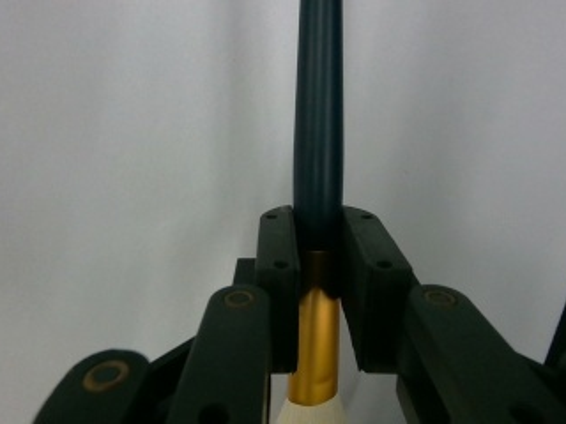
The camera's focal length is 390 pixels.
Prompt: From where this photo was taken, how far away is the point at (437, 301) in millimetres? Digits only.
Response: 68

Prompt: How far is the point at (317, 304) to the point at (101, 60) in millimetres? Digits only.
Response: 96

Prompt: whether the point at (211, 20) is farther from the viewer than the point at (317, 304)
Yes or no?
Response: Yes

